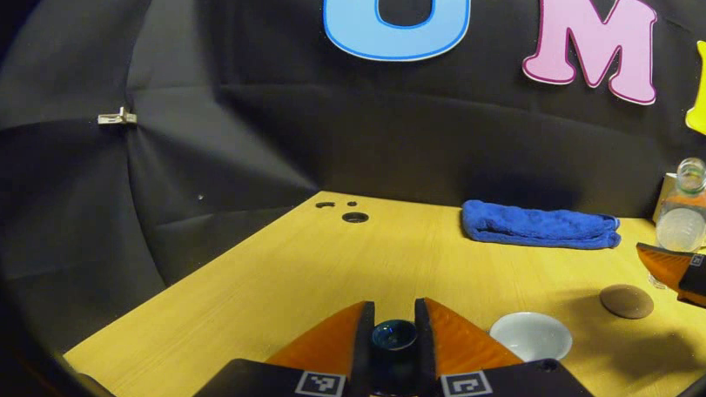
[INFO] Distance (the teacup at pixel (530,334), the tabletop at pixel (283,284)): 297 millimeters
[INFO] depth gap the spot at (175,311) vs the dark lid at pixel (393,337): 139 millimeters
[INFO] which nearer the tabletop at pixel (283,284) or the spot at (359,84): the tabletop at pixel (283,284)
